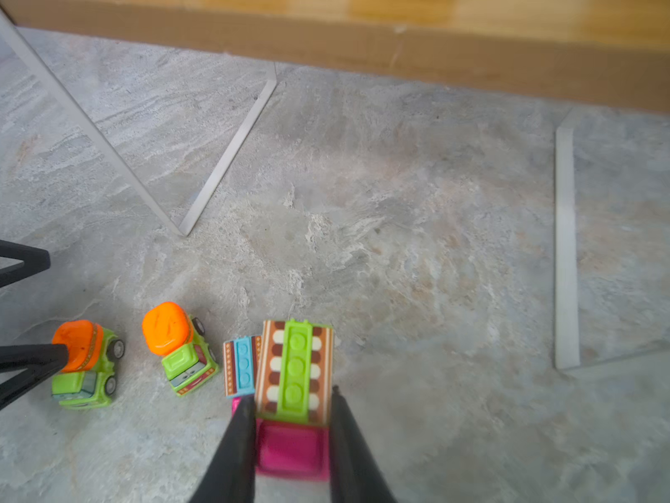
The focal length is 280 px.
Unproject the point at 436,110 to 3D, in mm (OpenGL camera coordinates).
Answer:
(97, 131, -298)

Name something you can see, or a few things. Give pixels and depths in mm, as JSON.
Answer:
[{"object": "pink truck", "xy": [293, 370], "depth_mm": 97}]

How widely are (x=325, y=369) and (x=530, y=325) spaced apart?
0.553ft

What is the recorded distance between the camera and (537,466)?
173 mm

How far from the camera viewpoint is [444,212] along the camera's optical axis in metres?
0.245

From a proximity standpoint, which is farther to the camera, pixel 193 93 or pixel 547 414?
pixel 193 93

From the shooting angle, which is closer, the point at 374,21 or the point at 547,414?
the point at 374,21

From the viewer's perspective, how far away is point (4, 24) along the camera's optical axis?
90 mm

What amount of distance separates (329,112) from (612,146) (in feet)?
0.799

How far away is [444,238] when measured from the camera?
0.234 metres

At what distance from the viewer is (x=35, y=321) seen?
19.0 centimetres

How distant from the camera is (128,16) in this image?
0.078 m

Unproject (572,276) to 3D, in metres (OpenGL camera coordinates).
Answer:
(0.159, -0.016, -0.222)

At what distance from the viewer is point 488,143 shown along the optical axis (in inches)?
10.98

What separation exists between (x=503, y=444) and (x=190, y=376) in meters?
0.185

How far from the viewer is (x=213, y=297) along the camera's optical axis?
0.674 ft

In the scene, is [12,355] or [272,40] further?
[12,355]

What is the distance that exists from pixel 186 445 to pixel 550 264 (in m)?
0.272
